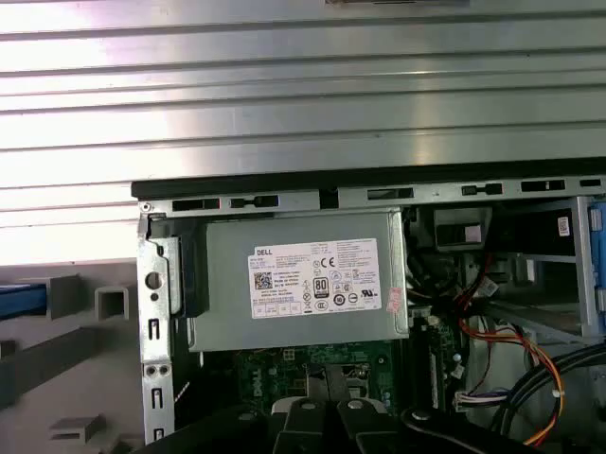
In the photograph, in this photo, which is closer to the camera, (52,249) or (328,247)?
(328,247)

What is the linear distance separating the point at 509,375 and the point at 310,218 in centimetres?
30.2

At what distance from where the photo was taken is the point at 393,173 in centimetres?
21.4

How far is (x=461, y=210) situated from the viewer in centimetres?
22.8

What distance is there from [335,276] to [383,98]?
0.245 meters

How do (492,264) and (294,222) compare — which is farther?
(492,264)

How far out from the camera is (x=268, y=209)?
21.3 cm

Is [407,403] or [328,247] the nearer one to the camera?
[328,247]

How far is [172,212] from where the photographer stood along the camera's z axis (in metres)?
0.212

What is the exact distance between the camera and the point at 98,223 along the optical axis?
37.9 cm

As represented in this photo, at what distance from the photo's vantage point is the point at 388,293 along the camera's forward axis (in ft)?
0.730

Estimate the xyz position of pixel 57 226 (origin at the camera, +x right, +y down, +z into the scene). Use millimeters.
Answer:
(-251, -5, 378)

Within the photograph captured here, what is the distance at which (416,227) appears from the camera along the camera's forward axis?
376 millimetres

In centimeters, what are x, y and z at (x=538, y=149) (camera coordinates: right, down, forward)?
(24.9, -8.7, 39.2)

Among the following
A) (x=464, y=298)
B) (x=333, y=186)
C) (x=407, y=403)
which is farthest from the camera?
(x=407, y=403)

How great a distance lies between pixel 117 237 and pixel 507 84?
437 millimetres

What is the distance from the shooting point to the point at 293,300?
22.1 centimetres

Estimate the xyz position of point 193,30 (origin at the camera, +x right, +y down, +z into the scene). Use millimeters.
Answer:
(-115, -210, 388)

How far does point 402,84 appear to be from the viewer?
392 mm

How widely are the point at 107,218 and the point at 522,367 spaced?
45.0cm

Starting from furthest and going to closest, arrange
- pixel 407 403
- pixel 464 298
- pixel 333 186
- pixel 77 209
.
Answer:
pixel 77 209
pixel 407 403
pixel 464 298
pixel 333 186

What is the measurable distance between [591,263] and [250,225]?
20.3 cm

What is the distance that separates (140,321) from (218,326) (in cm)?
4.3
